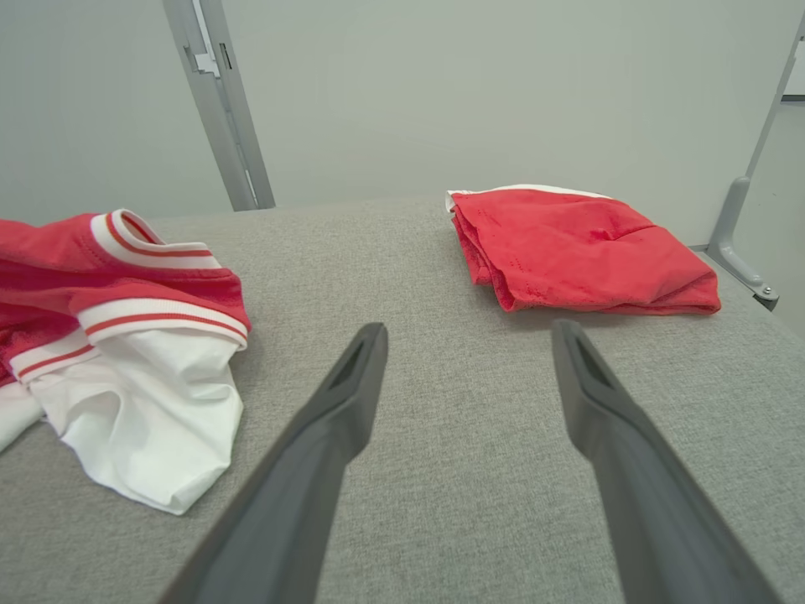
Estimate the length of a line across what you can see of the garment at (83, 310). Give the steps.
True size ≈ 12.0 cm
Edge pixels: (83, 216), (83, 469)
Size in the image = 469 - 216 = 253 px
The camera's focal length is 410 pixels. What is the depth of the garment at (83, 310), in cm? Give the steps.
Depth = focal length · true size / size in the image = 410 · 12.0 / 253 = 19.4 cm
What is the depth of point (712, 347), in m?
0.267
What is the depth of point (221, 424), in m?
0.201
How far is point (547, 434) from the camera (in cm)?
21.1
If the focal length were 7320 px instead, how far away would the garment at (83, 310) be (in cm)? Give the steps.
Depth = focal length · true size / size in the image = 7320 · 12.0 / 253 = 347.2 cm
